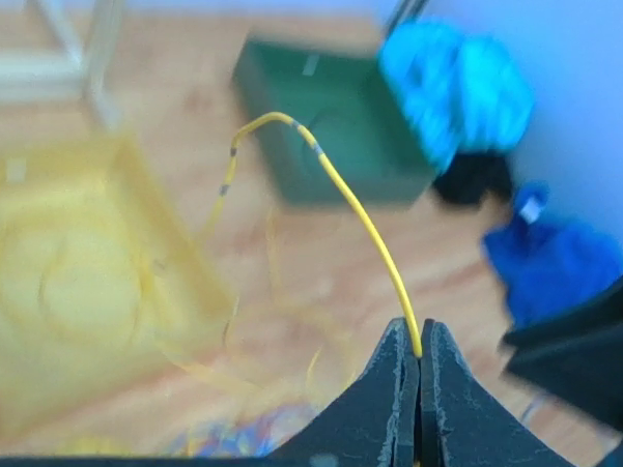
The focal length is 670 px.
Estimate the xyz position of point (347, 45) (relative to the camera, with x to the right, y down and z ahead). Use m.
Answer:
(0.055, -0.267, 0.966)

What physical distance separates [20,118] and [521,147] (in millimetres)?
627

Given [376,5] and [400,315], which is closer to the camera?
[400,315]

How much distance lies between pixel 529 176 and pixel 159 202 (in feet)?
1.81

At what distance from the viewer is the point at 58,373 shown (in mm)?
532

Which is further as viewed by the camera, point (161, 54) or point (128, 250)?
point (161, 54)

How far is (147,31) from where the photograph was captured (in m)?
0.81

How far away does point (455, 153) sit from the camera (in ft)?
2.88

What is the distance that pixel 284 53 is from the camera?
807 millimetres

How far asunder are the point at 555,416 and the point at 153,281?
435 millimetres

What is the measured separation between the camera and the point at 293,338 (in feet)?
2.06

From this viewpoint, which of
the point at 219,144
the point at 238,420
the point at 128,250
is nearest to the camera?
the point at 238,420

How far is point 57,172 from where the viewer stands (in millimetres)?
612

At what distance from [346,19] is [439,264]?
438mm

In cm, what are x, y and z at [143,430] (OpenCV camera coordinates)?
(-12.4, 14.9, 52.9)

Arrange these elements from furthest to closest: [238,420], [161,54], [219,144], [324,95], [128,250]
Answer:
[324,95]
[161,54]
[219,144]
[128,250]
[238,420]

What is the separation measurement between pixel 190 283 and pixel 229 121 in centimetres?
24.1

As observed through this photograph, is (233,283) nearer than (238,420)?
No

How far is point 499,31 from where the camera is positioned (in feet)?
3.07

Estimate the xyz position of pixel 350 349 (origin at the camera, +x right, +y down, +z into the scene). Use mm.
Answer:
(40, 112, 647)

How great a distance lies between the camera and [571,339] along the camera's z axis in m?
0.37

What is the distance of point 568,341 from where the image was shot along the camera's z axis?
371 mm

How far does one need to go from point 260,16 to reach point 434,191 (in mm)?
331
